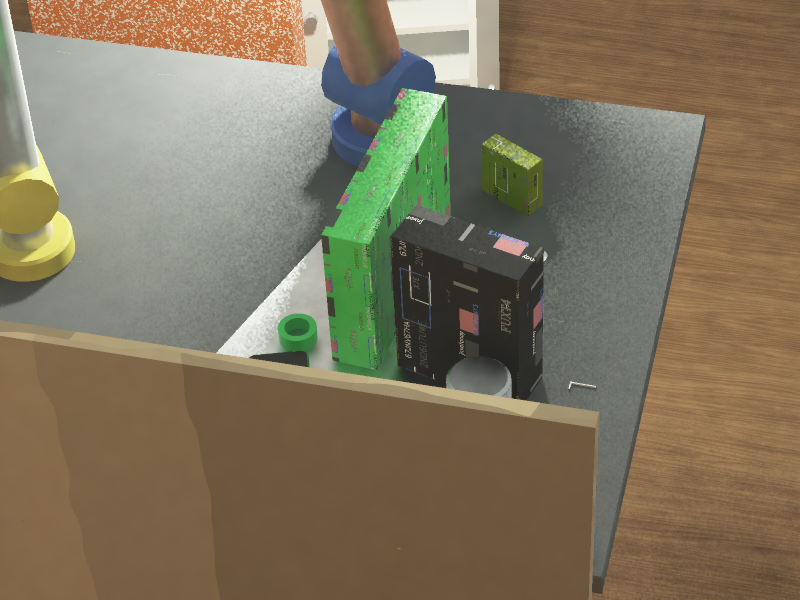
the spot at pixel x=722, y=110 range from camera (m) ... 4.29
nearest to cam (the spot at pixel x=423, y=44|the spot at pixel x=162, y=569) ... spot at pixel x=162, y=569
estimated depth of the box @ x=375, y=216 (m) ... 2.37
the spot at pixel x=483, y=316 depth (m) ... 2.34
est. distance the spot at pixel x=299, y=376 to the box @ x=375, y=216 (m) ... 0.51
